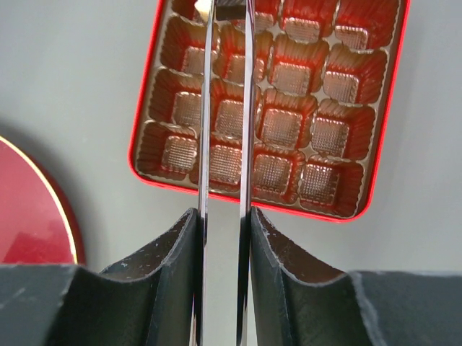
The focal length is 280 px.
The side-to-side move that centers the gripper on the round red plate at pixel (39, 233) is 186 millimetres to the left.
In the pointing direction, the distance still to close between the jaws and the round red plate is 54 millimetres.
